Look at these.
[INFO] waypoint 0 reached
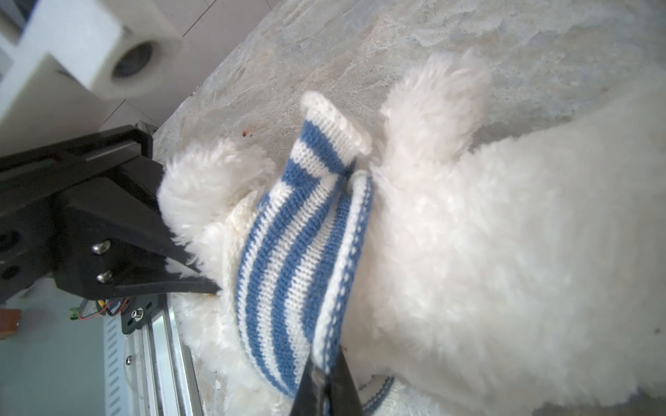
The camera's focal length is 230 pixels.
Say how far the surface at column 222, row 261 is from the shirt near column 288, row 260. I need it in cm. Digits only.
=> 4
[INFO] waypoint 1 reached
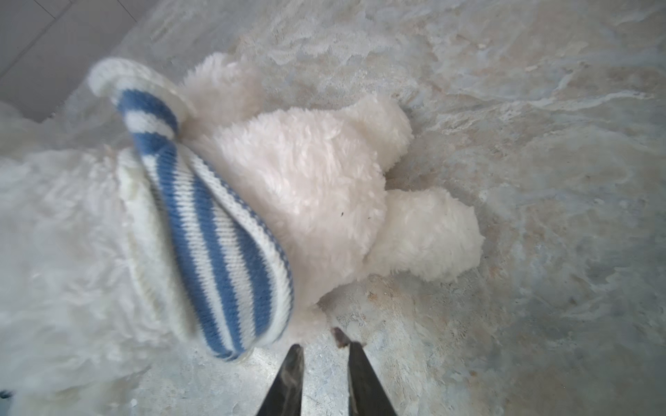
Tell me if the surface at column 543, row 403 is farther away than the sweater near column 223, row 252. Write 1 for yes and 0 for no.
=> 1
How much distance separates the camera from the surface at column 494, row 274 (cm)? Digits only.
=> 20
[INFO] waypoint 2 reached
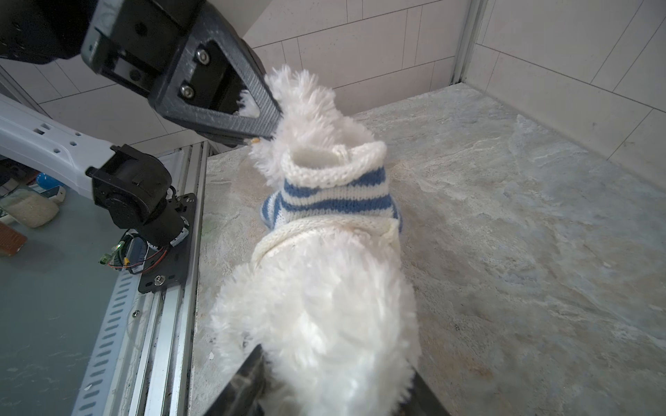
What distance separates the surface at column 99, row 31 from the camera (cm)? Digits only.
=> 12
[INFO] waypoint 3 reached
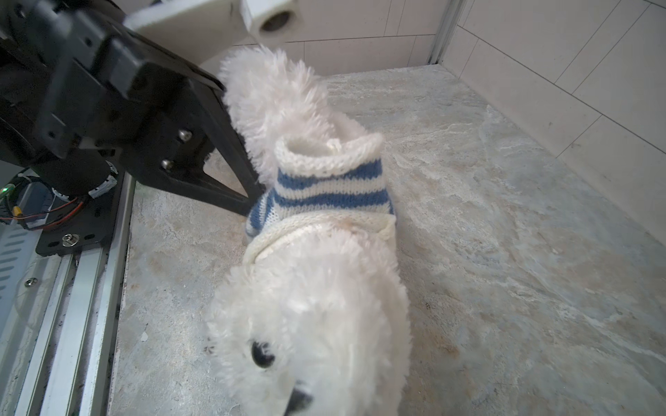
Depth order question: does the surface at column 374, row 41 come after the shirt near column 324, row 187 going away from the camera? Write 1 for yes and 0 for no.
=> 1
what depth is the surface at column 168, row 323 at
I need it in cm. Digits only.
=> 24
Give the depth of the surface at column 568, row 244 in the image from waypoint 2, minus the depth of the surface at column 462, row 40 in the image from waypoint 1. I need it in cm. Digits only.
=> 5
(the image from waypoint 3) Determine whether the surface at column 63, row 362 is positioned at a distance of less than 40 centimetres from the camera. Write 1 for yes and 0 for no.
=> 1
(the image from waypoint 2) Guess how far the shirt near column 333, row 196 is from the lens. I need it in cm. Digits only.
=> 12
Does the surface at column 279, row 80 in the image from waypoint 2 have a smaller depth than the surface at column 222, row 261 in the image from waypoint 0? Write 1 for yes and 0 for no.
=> 0
